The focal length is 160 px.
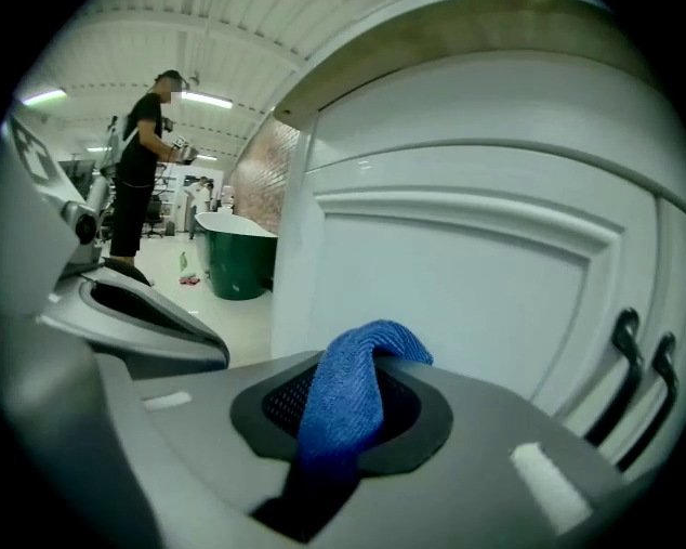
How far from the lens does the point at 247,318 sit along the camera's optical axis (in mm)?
961

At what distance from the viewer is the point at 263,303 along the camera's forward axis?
3.971 ft

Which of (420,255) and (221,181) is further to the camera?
(221,181)

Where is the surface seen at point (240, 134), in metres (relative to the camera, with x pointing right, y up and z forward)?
(-2.575, 3.464, 2.913)

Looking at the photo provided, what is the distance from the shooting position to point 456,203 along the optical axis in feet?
0.24

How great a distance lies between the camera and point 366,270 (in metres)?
0.12

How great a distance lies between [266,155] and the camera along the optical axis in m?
1.72

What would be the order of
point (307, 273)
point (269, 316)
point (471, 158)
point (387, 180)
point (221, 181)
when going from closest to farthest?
point (471, 158) → point (387, 180) → point (307, 273) → point (269, 316) → point (221, 181)

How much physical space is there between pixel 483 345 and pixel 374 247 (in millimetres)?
94

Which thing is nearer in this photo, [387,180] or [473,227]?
[473,227]

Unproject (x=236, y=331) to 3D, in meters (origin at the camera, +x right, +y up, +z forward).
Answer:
(-0.601, -0.326, 0.805)

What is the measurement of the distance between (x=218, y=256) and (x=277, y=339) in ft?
3.70

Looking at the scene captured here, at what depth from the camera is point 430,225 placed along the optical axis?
0.294ft

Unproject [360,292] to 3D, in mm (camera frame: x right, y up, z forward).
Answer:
(14, -15, 129)

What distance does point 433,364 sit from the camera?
9.0cm

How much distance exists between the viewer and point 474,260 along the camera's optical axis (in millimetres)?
73

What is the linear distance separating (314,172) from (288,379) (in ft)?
0.62

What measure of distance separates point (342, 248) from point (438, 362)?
0.11 m

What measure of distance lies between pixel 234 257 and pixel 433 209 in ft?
4.14

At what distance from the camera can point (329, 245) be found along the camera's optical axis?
15.3 centimetres

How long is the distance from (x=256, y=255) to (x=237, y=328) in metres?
0.56

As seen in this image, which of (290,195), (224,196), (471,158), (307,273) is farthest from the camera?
(224,196)

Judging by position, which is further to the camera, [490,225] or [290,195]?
[290,195]
